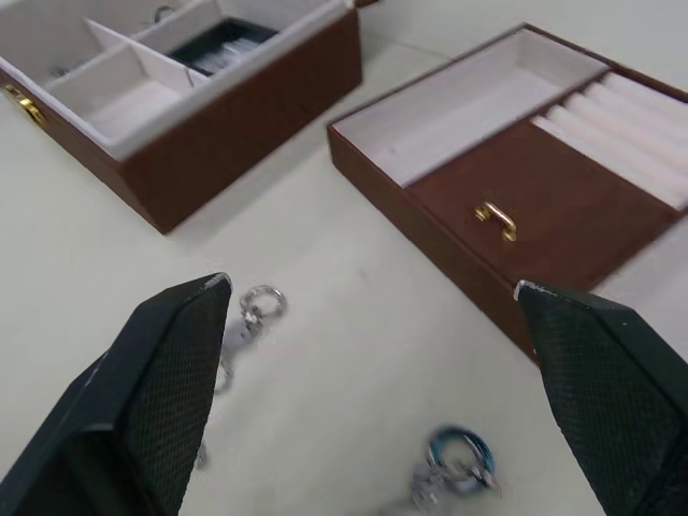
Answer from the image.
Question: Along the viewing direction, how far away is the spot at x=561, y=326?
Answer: 8.3 centimetres

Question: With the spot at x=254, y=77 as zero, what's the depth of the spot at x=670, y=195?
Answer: -4.0 centimetres

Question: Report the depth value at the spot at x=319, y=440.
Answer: 16.2 centimetres

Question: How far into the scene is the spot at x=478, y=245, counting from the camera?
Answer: 17.1 centimetres

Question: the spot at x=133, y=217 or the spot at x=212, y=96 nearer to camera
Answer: the spot at x=212, y=96

